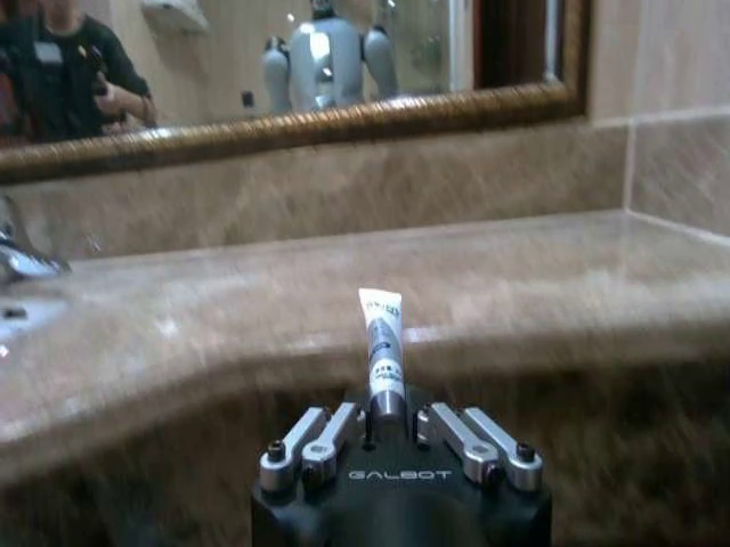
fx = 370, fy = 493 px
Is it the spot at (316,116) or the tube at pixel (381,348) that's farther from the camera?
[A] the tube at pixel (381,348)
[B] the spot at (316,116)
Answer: B
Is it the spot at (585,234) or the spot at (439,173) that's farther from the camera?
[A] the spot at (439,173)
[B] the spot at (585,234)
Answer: A
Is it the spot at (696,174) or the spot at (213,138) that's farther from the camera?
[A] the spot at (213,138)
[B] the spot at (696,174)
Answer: A
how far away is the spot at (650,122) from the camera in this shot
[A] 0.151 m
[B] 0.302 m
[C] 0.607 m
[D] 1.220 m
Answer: C
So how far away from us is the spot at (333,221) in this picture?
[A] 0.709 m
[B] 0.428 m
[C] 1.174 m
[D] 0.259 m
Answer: A
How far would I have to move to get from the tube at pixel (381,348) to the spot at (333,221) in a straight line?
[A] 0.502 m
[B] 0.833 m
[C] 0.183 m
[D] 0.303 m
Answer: A
